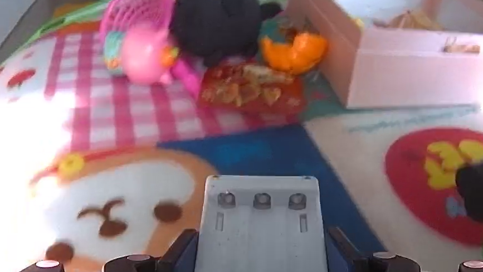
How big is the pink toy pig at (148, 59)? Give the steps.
Physical span ≈ 4.4 cm
Edges: (145, 84), (152, 28)
Span in the image = sqrt((152 - 145)^2 + (84 - 28)^2) = 56 px
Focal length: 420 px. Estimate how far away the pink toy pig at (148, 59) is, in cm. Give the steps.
Distance from the camera = focal length * physical span / span in the image = 420 * 4.4 / 56 = 33.0 cm
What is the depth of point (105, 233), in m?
0.210
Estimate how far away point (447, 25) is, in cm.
46.5
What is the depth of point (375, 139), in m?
0.296
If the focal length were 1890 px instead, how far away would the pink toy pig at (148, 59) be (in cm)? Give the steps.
Distance from the camera = focal length * physical span / span in the image = 1890 * 4.4 / 56 = 148.5 cm
